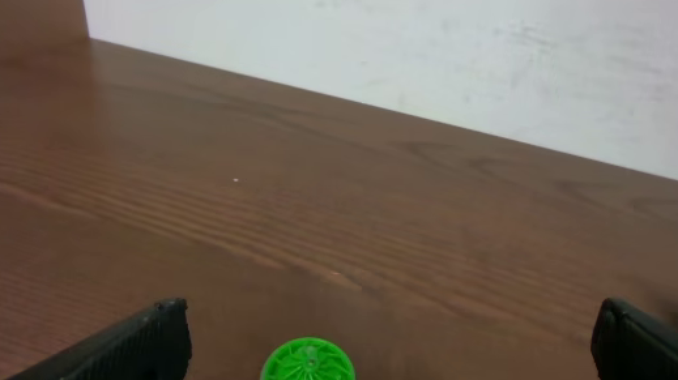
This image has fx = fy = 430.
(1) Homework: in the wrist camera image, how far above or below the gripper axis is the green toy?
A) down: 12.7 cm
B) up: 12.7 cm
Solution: A
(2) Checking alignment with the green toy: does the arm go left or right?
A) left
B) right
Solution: A
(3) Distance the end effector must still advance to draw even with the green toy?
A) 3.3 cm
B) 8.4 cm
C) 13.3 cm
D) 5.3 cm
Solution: B
